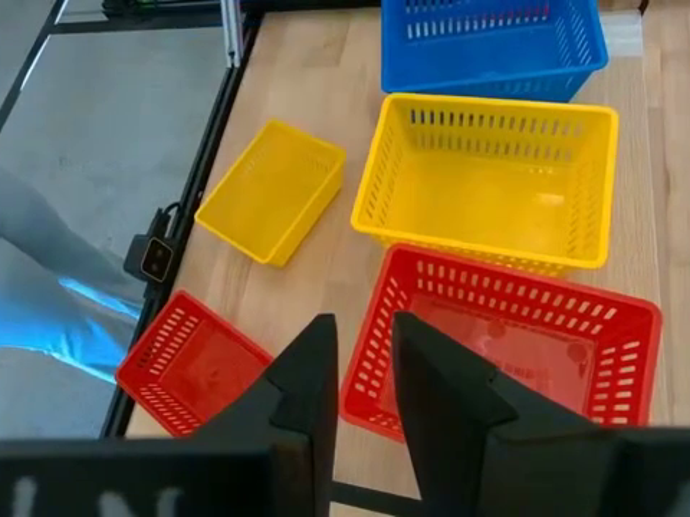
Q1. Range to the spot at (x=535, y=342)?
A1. I'd estimate 32.3 cm.

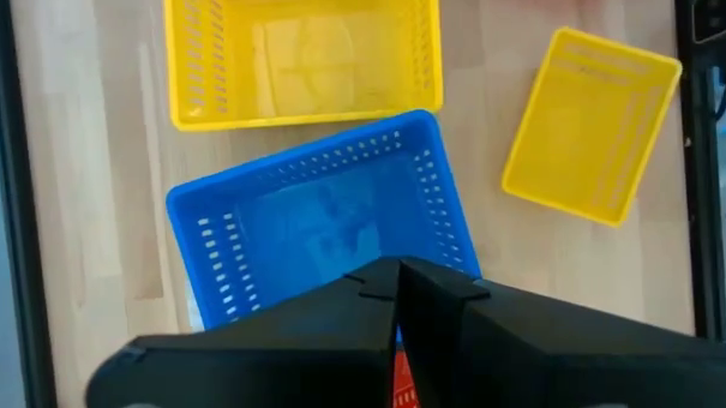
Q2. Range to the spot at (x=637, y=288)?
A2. I'd estimate 39.8 cm.

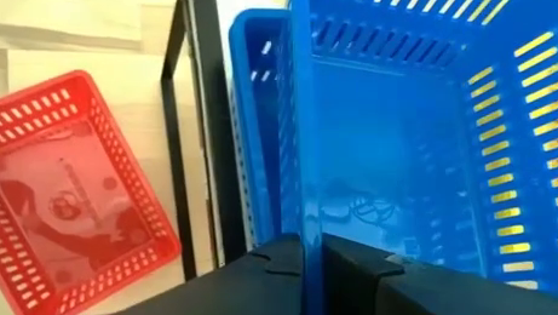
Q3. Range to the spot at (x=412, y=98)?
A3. I'd estimate 21.8 cm.

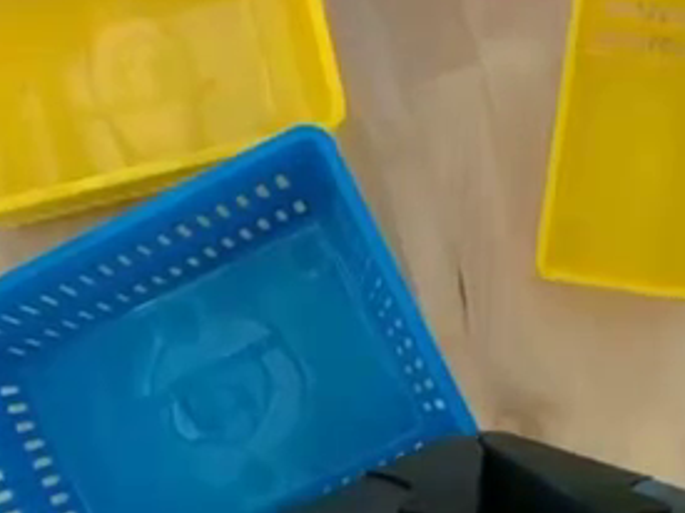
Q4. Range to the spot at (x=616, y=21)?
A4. I'd estimate 43.2 cm.

